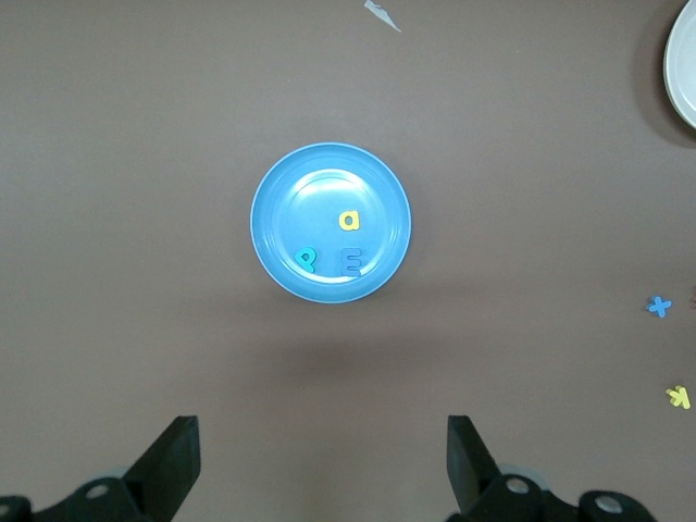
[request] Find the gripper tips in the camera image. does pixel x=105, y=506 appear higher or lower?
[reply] Lower.
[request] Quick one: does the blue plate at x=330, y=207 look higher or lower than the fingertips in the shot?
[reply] Higher.
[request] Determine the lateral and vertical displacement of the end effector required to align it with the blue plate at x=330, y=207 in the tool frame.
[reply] Left 1.8 cm; up 10.4 cm.
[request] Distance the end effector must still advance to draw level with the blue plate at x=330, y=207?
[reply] About 38.3 cm.
